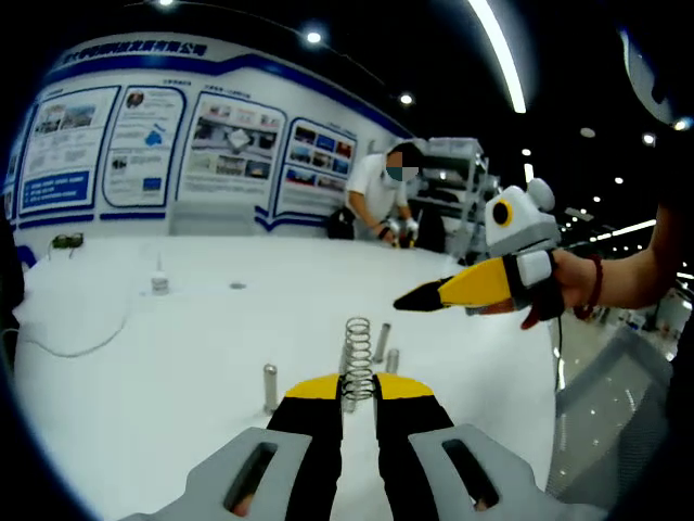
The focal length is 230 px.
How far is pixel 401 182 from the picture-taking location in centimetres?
160.1

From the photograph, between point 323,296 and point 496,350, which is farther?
point 323,296

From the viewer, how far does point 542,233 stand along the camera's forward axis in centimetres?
15.1

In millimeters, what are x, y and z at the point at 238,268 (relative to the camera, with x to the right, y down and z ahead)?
(-300, 6, 555)

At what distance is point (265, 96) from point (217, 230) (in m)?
1.71

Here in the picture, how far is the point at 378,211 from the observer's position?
162.8cm

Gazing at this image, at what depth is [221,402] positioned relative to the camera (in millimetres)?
170

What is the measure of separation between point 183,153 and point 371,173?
5.249ft

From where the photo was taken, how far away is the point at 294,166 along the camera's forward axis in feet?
7.29

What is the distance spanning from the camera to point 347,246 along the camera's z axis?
48.02 inches

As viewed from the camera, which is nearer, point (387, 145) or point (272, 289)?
point (272, 289)

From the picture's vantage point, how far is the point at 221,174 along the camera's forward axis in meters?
1.73

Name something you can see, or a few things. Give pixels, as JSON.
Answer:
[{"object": "spring", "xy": [358, 352]}]

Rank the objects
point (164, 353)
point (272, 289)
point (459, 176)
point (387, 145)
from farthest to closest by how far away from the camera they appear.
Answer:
point (459, 176)
point (387, 145)
point (272, 289)
point (164, 353)

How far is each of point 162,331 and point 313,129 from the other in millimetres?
2555

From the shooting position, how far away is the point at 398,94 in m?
2.77

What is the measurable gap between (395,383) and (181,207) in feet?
3.63

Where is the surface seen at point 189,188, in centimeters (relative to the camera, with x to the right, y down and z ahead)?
(-141.3, -67.7, 155.0)
